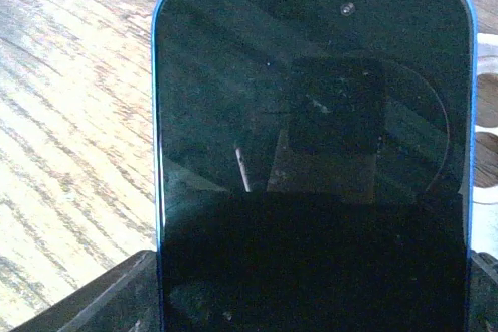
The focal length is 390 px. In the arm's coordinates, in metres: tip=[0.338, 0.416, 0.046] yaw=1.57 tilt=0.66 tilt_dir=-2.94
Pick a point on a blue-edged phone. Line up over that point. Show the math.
Blue-edged phone: pixel (314, 94)
Going straight down, the gripper lands at: (313, 276)
Error right in the picture ≈ 0.003 m
Error up in the picture ≈ 0.039 m
Picture right, in the arm's axes = (cos(yaw), sin(yaw)) = (cos(1.57), sin(1.57)) = (0.001, 1.000)
Picture up, in the arm's axes = (-sin(yaw), cos(yaw)) = (-1.000, 0.001)
Move = error right · picture right + error up · picture up = 0.003 · (0.001, 1.000) + 0.039 · (-1.000, 0.001) = (-0.039, 0.003) m
New position = tip + move = (0.338, 0.416) + (-0.039, 0.003) = (0.299, 0.419) m
Distance to move = √((-0.039)² + 0.003²) = 0.039 m
Already lined up (within 0.02 m)? 0.039 ≥ 0.02, so no
